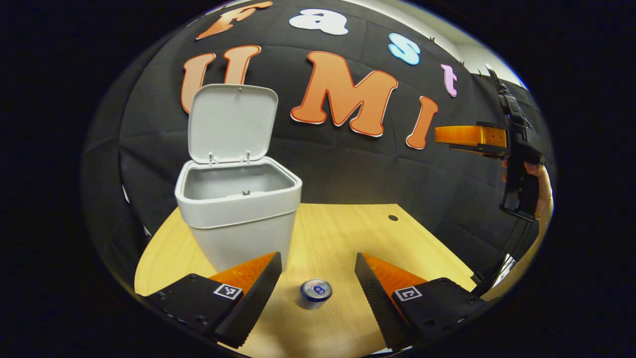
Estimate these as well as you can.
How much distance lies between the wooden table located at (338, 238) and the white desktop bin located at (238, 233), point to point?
0.412 meters

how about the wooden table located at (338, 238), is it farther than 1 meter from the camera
Nope

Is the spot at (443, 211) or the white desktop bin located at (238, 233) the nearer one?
The white desktop bin located at (238, 233)

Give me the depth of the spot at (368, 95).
0.464 meters

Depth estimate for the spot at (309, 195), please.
0.704 meters

